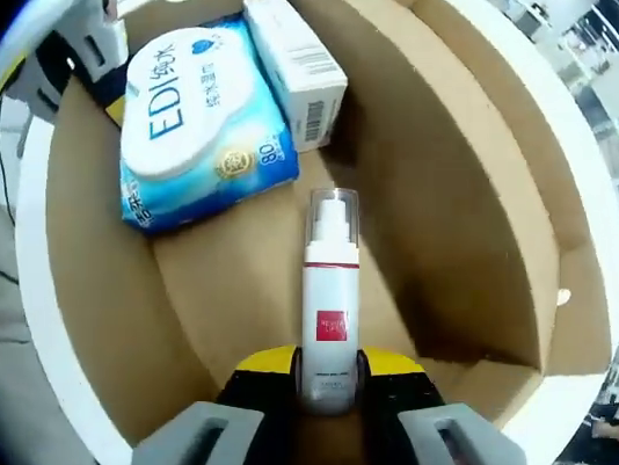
Estimate the distance from the camera to the wipes pack seen at x=194, y=118. Reply in plain English.
Around 91 millimetres.
In terms of distance from the camera, does the tall box walls seen at x=478, y=165 exceed the white pump bottle seen at x=327, y=292?
no
Now find how far the wipes pack seen at x=194, y=118 is from the tall box walls seen at x=478, y=165. Reply in plain English.
Somewhere around 115 millimetres.
Depth to the spot at pixel x=293, y=117, please. Reply in plain English.
I'd say 113 millimetres.
The white pump bottle seen at x=327, y=292 from the spot at pixel x=293, y=117, distance? Reply in plain English.
That's roughly 85 millimetres.
Let me know whether the spot at pixel x=291, y=102 is farther from the camera than 140 millimetres.
no
I want to know how far the spot at pixel x=277, y=68 is from the camera. Reply in plain English.
I'd estimate 98 millimetres.
